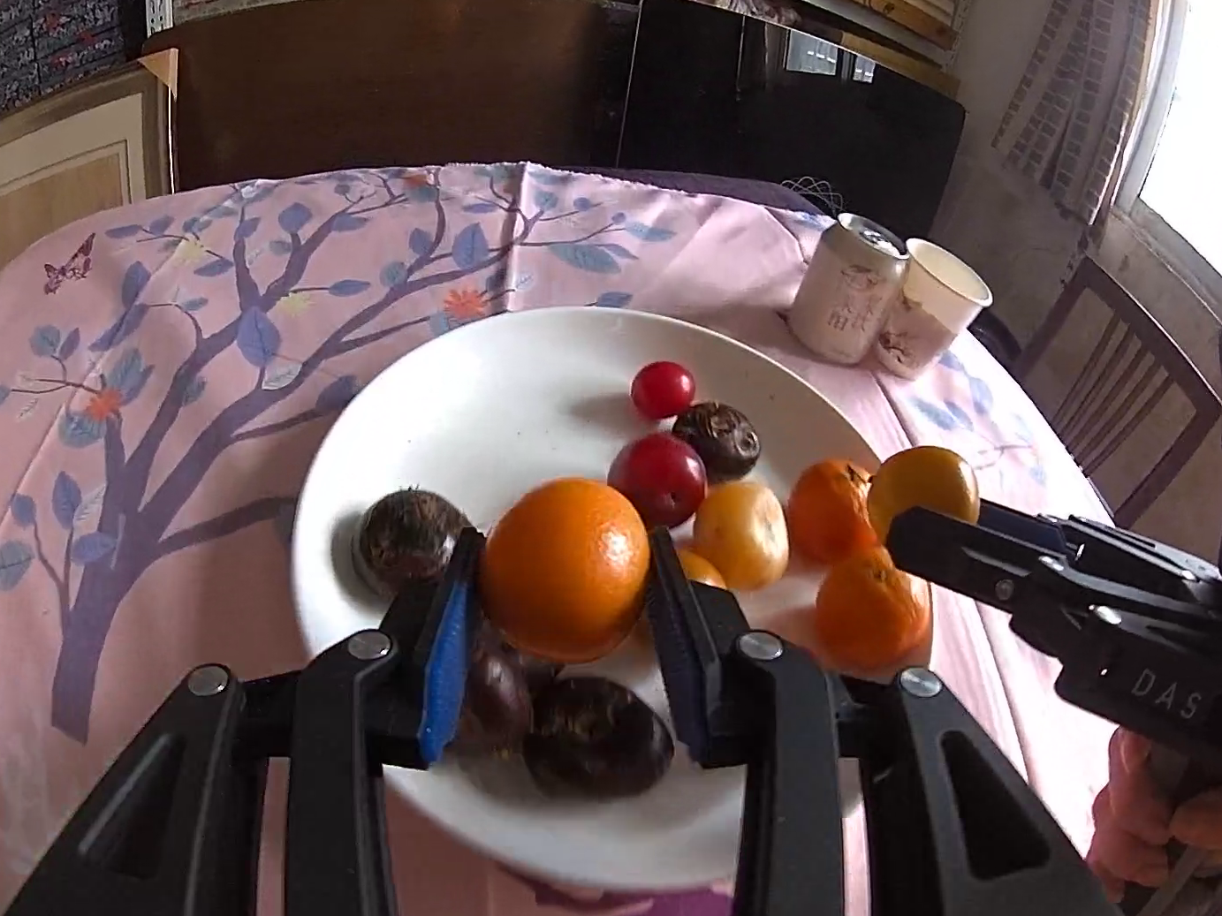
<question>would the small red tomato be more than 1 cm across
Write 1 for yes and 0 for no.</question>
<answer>1</answer>
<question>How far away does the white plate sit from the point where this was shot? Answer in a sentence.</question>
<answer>Looking through the camera, the white plate is about 24.9 cm away.</answer>
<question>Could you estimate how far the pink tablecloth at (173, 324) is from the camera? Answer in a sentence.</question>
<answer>The pink tablecloth is at a depth of 27.0 cm.</answer>
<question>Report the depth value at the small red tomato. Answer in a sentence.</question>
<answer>Along the camera's viewing axis, the small red tomato is 25.3 cm out.</answer>
